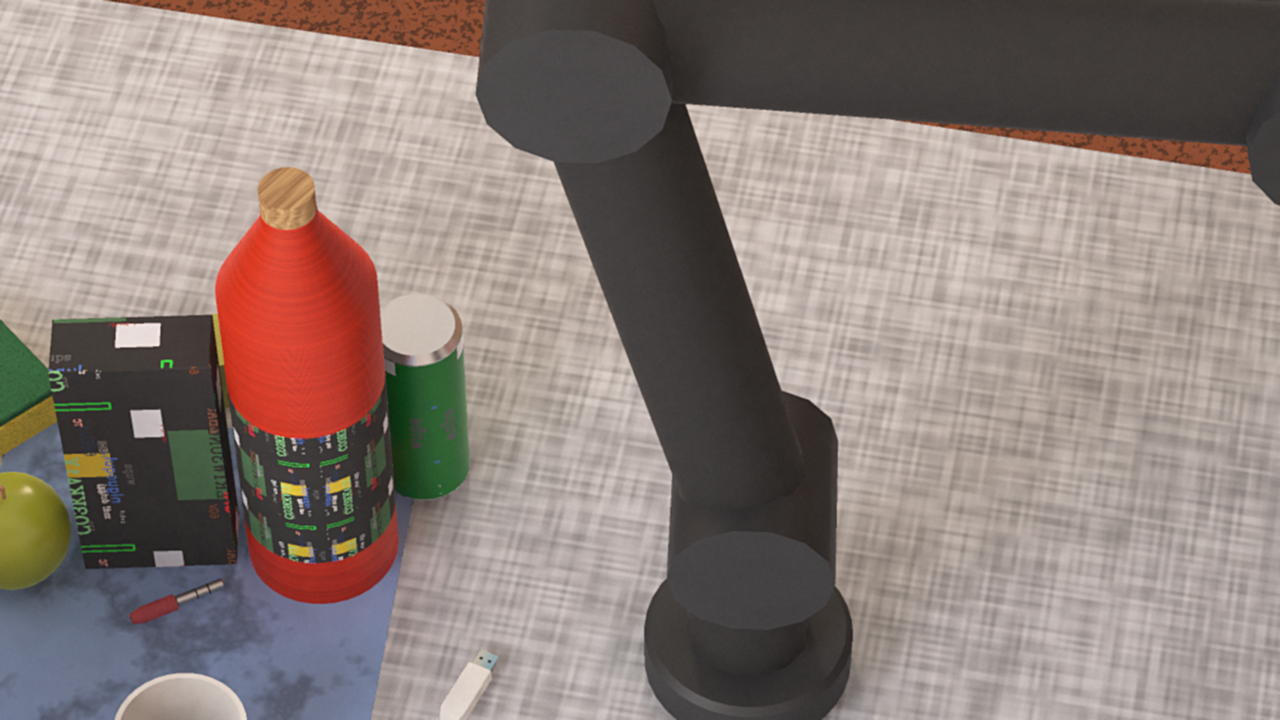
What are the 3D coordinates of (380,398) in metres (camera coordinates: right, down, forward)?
(-0.144, 0.021, 2.089)

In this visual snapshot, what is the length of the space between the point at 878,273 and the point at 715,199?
497 millimetres

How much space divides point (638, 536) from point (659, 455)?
6.2 cm

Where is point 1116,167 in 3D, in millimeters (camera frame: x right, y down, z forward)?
(304, -123, 2408)

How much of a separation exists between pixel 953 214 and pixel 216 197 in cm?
46.7

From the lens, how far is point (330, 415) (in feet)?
6.751

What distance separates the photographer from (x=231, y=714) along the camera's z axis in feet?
6.735

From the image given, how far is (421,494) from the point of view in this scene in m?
2.226

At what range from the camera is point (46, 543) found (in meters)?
2.159

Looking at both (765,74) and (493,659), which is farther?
(493,659)

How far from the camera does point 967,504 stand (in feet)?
7.336

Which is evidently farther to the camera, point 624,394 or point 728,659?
point 624,394

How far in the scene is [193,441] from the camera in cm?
211.4

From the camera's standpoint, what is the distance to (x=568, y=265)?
235.5 cm

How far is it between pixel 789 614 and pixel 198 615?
36.5 cm

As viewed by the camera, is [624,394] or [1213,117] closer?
[1213,117]

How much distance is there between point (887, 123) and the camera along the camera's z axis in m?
2.432
